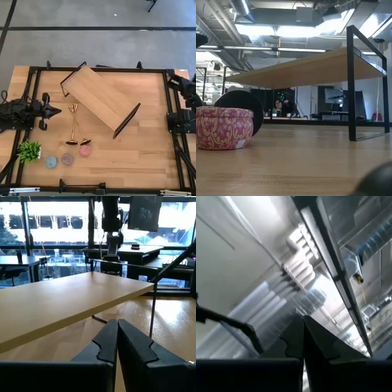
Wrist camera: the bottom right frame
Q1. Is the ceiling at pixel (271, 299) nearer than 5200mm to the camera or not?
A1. yes

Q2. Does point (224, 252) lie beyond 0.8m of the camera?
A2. yes

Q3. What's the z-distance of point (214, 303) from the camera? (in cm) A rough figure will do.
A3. About 199cm.

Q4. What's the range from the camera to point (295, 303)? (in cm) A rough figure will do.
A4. About 271cm.

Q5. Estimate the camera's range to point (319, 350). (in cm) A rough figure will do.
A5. 7cm from the camera.

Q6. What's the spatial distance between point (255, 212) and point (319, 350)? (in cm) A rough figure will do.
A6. Straight line: 177cm.

